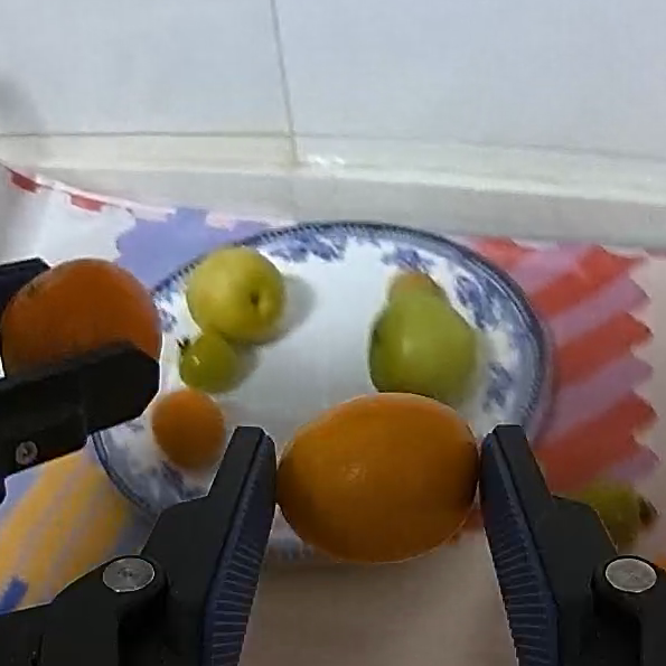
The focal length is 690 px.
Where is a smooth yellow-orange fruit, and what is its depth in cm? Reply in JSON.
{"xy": [382, 476], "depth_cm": 11.0}
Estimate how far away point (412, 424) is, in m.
0.12
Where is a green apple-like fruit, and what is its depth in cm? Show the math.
Position in the image: (233, 289)
Opposite edges: (191, 275), (282, 311)
Size in pixels = √((282 - 191)² + (311 - 275)²) = 98 px
True size ≈ 4.7 cm
Distance from the camera = focal length · true size / size in pixels = 690 · 4.7 / 98 = 33.1 cm
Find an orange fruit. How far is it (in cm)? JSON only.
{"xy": [72, 309], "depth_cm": 15.0}
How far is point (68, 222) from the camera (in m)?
0.43
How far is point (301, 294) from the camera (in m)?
0.37
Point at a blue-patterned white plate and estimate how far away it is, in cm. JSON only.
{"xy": [339, 269], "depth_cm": 37.9}
